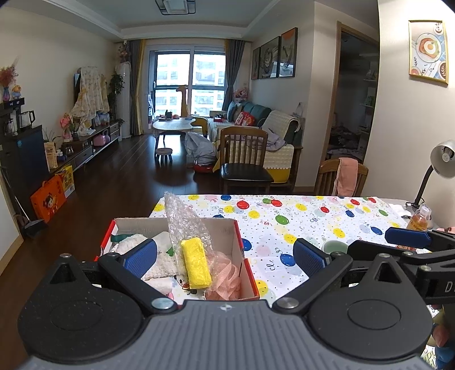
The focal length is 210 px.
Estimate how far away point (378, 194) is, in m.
1.142
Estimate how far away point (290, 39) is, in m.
2.170
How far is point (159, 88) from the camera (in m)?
4.502
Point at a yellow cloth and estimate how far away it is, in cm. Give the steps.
Location: (199, 278)
Endpoints: (185, 265), (207, 261)
Size in pixels = √((207 - 185)² + (265 - 261)²) = 22 px
Actual size ≈ 3.8 cm
Depth = focal length · actual size / size in pixels = 210 · 3.8 / 22 = 36.3 cm
